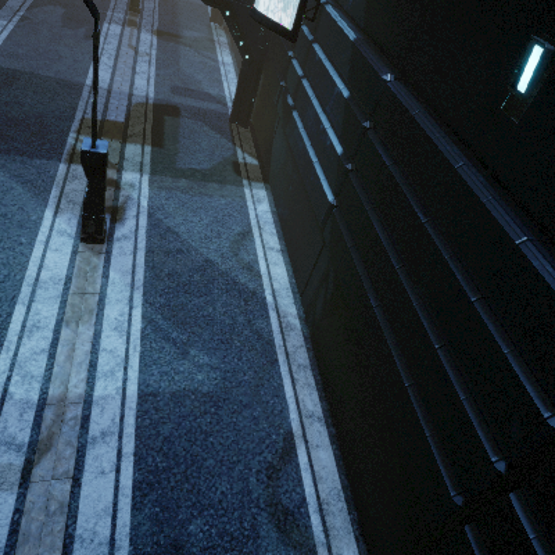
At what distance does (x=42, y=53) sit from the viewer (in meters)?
17.0

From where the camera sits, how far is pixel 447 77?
6.04 meters

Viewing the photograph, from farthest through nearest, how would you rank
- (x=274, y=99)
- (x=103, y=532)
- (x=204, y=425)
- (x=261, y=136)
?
(x=261, y=136) > (x=274, y=99) > (x=204, y=425) > (x=103, y=532)

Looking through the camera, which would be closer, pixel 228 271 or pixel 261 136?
pixel 228 271

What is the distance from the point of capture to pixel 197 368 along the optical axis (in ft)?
30.8

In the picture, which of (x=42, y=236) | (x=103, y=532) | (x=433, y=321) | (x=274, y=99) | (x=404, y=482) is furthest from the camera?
(x=274, y=99)

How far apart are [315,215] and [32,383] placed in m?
6.46

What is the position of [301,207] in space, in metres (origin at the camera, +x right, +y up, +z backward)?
(0.69, 1.87, -11.65)

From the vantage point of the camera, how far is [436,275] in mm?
5829

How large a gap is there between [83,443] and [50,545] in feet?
4.79

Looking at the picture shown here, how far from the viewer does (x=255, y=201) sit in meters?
14.0

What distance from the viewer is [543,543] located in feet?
13.8

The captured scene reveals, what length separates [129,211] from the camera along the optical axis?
39.9 ft

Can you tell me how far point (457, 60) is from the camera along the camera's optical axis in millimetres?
5845

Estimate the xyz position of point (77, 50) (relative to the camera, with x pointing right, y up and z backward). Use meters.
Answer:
(-7.69, 8.90, -17.91)

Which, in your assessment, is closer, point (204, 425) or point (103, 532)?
point (103, 532)

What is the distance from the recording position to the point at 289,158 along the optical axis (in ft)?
42.3

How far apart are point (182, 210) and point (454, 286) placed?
354 inches

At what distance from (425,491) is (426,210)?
385 cm

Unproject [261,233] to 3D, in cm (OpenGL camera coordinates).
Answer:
(-39, 129, -1292)

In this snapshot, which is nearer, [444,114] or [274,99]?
[444,114]

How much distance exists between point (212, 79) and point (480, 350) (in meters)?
18.3

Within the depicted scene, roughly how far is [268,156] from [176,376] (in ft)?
28.4
